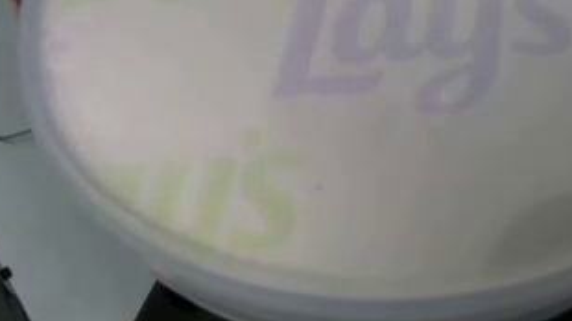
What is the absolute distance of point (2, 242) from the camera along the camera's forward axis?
1.358m

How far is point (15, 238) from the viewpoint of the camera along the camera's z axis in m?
1.355

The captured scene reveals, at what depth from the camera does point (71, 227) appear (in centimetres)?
134.2

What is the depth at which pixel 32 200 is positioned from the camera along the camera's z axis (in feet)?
4.559
